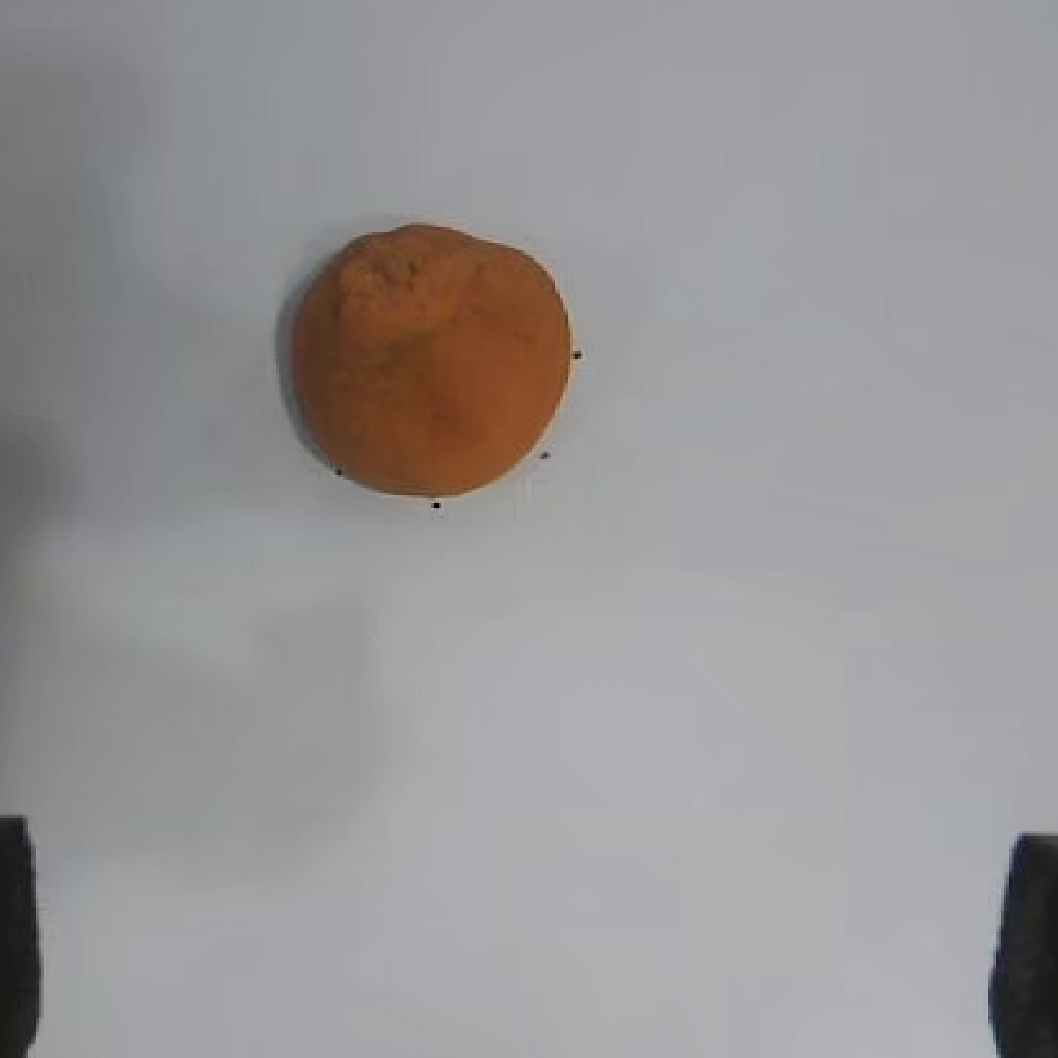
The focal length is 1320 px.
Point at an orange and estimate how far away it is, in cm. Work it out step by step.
Position in the image: (429, 362)
Opposite edges: (290, 321), (559, 404)
Size in the image = √((559 − 290)² + (404 − 321)²) = 282 px
Physical size ≈ 8.9 cm
Depth = focal length × physical size / size in the image = 1320 × 8.9 / 282 = 41.7 cm
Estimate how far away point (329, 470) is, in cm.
42.8
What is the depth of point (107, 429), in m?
0.432
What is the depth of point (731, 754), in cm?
40.5
